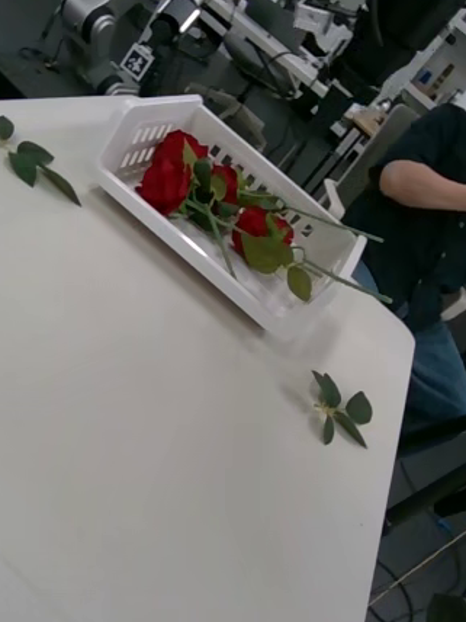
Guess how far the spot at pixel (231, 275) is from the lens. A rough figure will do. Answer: 80 centimeters
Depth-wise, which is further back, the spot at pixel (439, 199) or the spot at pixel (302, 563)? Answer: the spot at pixel (439, 199)
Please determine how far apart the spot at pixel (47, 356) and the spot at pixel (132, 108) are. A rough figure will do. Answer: 38 centimeters
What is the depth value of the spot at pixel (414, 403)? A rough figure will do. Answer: 159 centimeters
